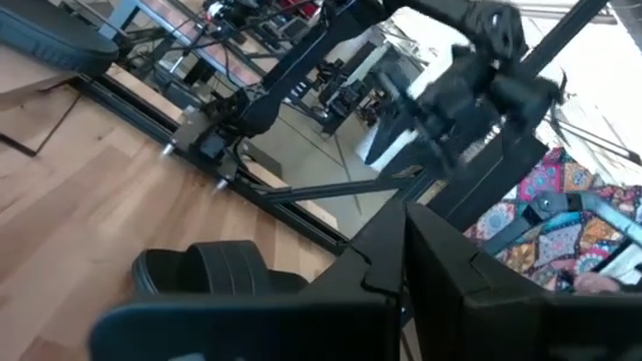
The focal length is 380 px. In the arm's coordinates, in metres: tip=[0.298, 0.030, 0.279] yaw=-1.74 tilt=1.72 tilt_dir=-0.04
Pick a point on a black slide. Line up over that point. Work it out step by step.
Black slide: at (42, 33)
Spot straight below the gripper: below the picture
Offset right in the picture ≈ -0.269 m
Offset up in the picture ≈ 0.211 m
Picture right, in the arm's axes = (cos(yaw), sin(yaw)) = (cos(-1.74), sin(-1.74)) = (-0.168, -0.986)
Picture up, in the arm's axes = (-sin(yaw), cos(yaw)) = (0.986, -0.168)
Move = offset right × picture right + offset up × picture up = -0.269 × (-0.168, -0.986) + 0.211 × (0.986, -0.168) = (0.253, 0.230) m
Target = tip + move = (0.298, 0.030) + (0.253, 0.230) = (0.551, 0.260) m
Distance to move = √(0.253² + 0.230²) = 0.342 m
Lined up before moving (within 0.02 m)? 0.342 ≥ 0.02, so no
